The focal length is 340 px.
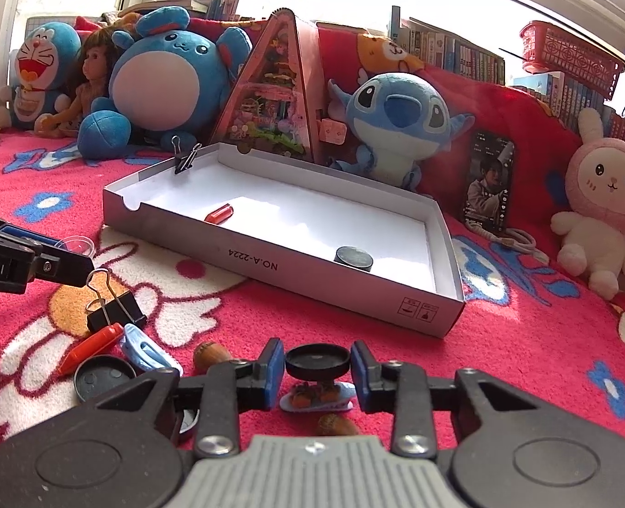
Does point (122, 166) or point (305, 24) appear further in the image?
point (305, 24)

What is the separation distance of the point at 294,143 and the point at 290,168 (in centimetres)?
6.2

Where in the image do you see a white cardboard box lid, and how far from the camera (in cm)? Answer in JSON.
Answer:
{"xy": [275, 266], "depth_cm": 23.7}

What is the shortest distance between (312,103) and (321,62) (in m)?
0.102

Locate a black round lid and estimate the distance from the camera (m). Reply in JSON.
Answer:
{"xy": [318, 361], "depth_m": 0.149}

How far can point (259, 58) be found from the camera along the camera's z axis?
0.430m

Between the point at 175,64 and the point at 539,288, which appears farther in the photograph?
the point at 175,64

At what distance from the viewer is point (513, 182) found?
47.8cm

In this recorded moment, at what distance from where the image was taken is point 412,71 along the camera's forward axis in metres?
0.481

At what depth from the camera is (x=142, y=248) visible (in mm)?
249

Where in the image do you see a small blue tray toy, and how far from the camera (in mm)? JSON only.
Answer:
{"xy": [318, 397], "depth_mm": 161}

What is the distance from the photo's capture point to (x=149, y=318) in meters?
0.190

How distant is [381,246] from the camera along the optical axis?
0.338 m

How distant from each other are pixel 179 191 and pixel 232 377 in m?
0.303

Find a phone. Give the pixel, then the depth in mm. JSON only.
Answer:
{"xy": [489, 186], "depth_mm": 477}

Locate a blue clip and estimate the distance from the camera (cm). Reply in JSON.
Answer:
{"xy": [144, 351], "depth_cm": 15.8}

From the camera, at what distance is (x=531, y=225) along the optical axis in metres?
0.475

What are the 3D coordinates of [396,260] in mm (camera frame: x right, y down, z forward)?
(80, 6, 320)

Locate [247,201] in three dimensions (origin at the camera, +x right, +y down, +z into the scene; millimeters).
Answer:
(-69, -57, 360)

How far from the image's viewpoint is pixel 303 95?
0.433m

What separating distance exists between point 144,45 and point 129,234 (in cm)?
36.5

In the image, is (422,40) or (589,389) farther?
(422,40)

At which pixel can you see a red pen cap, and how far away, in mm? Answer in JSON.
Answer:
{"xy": [219, 212], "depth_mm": 303}
